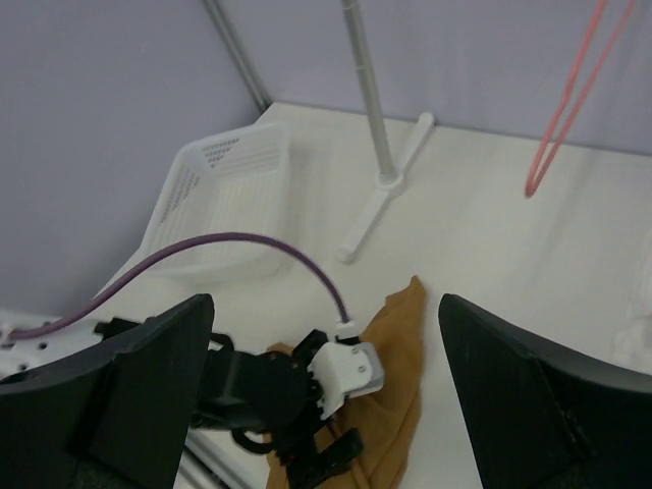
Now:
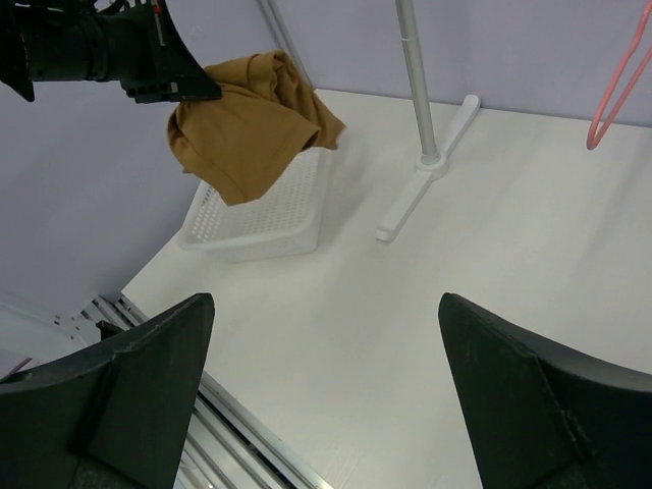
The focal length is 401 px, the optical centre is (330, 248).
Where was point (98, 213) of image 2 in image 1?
[46, 239]
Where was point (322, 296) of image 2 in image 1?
[285, 321]
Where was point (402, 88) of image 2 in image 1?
[356, 103]
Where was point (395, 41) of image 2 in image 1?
[351, 59]
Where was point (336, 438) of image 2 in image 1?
hidden
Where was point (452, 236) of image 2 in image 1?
[411, 256]
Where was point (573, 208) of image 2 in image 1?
[523, 227]
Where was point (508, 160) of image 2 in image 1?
[463, 178]
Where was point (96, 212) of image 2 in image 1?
[43, 238]
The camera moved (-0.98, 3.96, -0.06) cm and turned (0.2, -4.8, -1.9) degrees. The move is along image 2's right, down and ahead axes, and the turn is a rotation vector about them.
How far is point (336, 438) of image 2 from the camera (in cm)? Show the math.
Match in image 1: hidden, so can't triangulate
Depth by eye ≈ 51.3 cm
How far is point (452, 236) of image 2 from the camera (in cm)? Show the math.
Match in image 1: (411, 256)
Lens distortion: small
Corrected for the turn = (411, 256) rotated by (-0.2, 4.8, 1.9) degrees = (446, 261)
Shift in y = 261 - 236 = 25 px
Pixels from centre = 261 - 248 = 13 px
Depth = (focal length × move down - pixels from centre × move ahead) / shift = (401 × 3.96 - 13 × (-0.06)) / 25 = (1587.96 - (-0.78)) / 25 = 1588.74 / 25 = 63.5 cm
